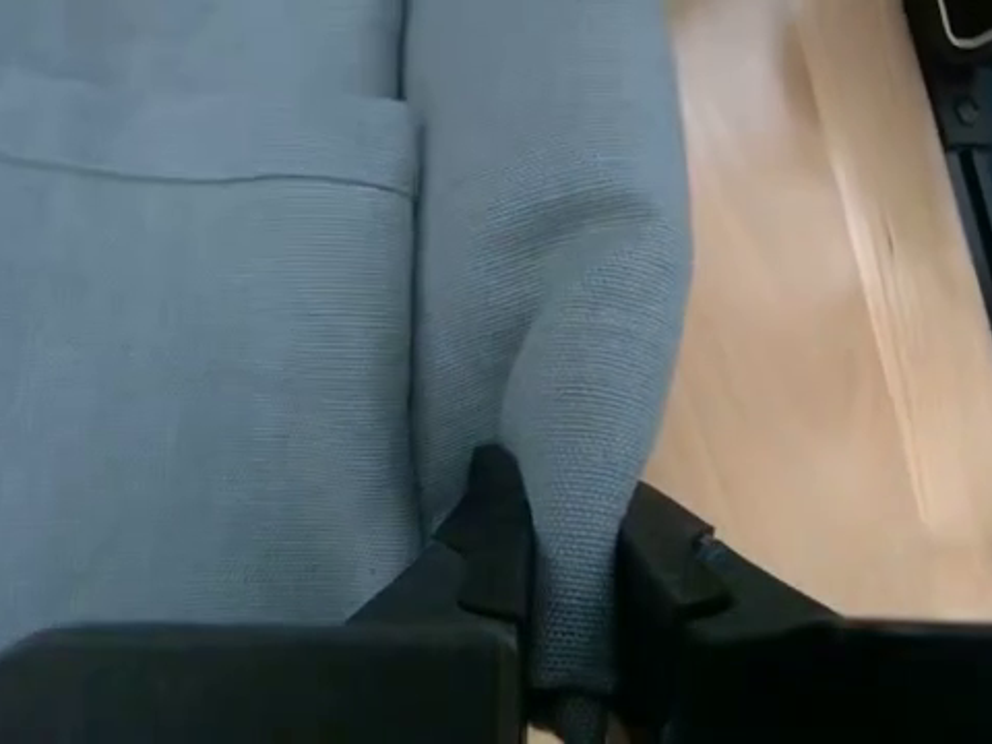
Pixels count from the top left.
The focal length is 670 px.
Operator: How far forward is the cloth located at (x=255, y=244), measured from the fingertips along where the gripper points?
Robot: 0.6 centimetres
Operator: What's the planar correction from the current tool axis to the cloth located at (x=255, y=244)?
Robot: 4.6 centimetres to the left and 4.0 centimetres up
